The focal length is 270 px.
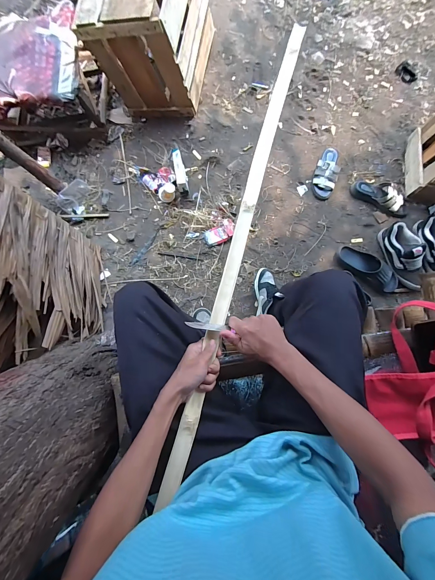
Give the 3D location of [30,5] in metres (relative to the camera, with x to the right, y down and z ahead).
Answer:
(-0.990, -1.511, 1.411)

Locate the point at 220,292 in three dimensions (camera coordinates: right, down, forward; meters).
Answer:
(0.006, 0.005, 0.530)

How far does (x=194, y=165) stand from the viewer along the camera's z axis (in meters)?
1.21

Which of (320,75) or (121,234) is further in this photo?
(320,75)

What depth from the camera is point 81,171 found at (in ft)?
4.01

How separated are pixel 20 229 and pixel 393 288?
132.2 cm

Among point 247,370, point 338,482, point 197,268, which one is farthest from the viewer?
point 197,268

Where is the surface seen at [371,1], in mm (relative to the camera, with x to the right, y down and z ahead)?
(779, -1457, 1343)

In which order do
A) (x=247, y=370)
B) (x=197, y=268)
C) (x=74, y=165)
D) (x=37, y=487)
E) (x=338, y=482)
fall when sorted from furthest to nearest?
(x=74, y=165), (x=197, y=268), (x=247, y=370), (x=338, y=482), (x=37, y=487)

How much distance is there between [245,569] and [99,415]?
1.244ft

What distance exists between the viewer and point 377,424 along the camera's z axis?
0.37 metres

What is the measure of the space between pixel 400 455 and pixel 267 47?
5.681 feet

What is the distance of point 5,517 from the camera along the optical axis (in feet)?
0.94

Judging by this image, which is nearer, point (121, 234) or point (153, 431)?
point (153, 431)

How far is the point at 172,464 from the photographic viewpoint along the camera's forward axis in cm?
44.1

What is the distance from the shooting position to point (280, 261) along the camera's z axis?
1.12 metres

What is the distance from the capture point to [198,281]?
1.09m

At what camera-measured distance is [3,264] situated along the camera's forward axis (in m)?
0.74

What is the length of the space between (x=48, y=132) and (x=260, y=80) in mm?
1075

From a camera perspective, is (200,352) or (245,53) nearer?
(200,352)

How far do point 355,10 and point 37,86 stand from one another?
1.55 meters

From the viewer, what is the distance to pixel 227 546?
30.5 centimetres

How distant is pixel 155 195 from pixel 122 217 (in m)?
0.18
